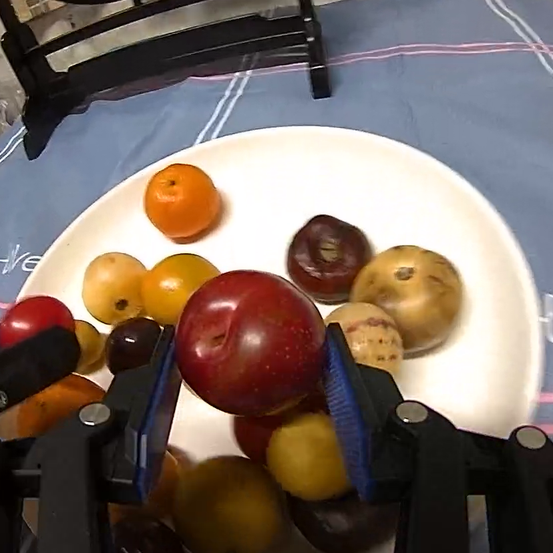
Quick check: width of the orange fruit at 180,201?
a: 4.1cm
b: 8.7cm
a
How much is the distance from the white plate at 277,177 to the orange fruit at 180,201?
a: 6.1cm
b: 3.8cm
a
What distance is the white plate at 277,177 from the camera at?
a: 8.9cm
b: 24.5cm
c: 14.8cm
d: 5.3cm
b
